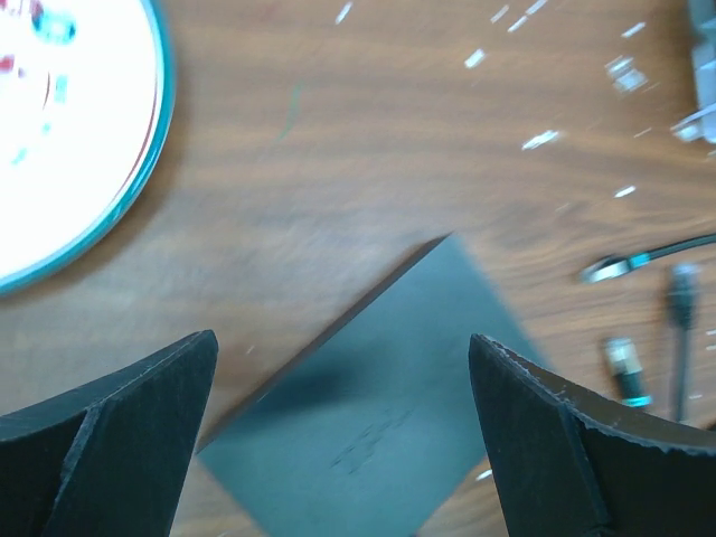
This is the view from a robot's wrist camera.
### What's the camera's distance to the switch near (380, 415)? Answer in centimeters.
20.7 cm

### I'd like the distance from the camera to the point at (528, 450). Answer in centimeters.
9.8 cm

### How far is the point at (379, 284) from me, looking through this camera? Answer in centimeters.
23.7 cm

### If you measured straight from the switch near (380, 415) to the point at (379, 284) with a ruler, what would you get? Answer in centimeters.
6.8 cm

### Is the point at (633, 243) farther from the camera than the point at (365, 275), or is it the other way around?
The point at (633, 243)

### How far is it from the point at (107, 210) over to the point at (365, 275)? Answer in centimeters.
12.4 cm

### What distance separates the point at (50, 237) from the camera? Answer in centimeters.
18.0 cm

